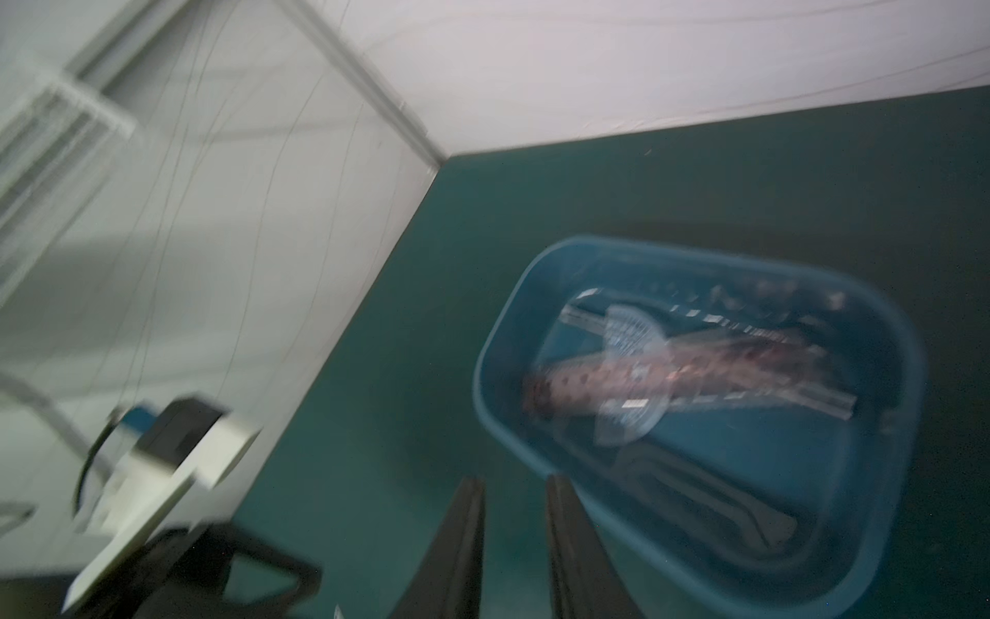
am i left of the dotted brown stencil strip at (643, 376)
(yes/no)
=> yes
